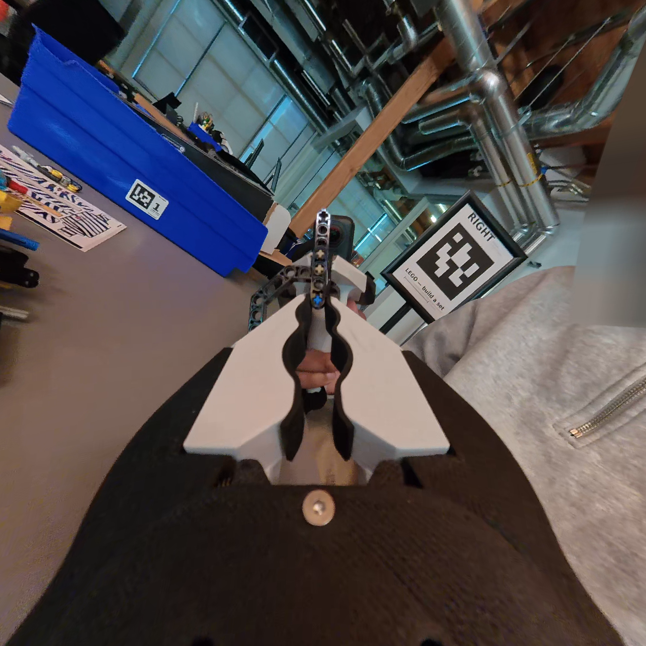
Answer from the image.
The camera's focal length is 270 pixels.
the table at [104, 332] z-depth (centimetres) = 17.5
depth at the spot at [95, 290] (centimetres) = 19.8
farthest of the spot at [170, 260] and the spot at [381, 127] = spot at [381, 127]
the spot at [616, 592] compared to the spot at [428, 459], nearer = spot at [428, 459]
the spot at [95, 290] to the table at [104, 332] dist (centimetres) = 4.5
direct distance the spot at [381, 127]–the spot at [220, 374] (centimetres) = 313.0
the spot at [220, 374] vs the spot at [488, 98] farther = spot at [488, 98]
3D dist the spot at [488, 98] to the spot at [170, 260] (centimetres) = 269.2
